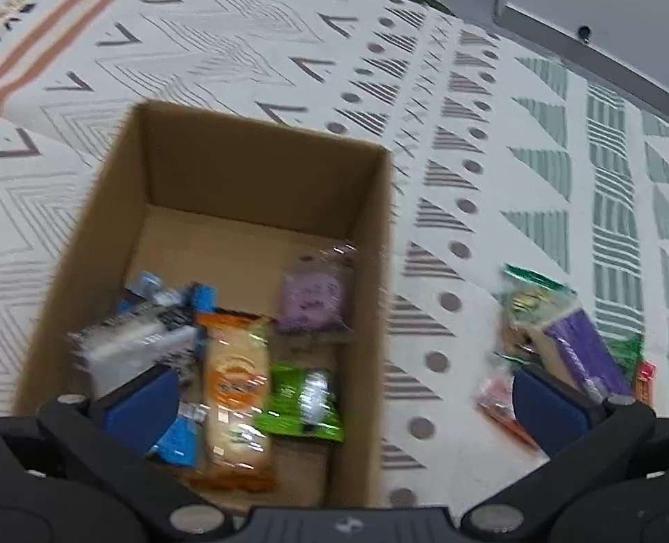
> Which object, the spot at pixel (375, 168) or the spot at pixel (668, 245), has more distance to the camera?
The spot at pixel (668, 245).
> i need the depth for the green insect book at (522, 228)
I can't tell, because I don't see any green insect book.
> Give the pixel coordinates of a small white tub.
The camera can't see the small white tub from here.
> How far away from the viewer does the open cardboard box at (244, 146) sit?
29.6 centimeters.
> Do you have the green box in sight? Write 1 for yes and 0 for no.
0
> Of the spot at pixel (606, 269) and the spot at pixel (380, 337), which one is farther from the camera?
The spot at pixel (606, 269).
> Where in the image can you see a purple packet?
(584, 350)
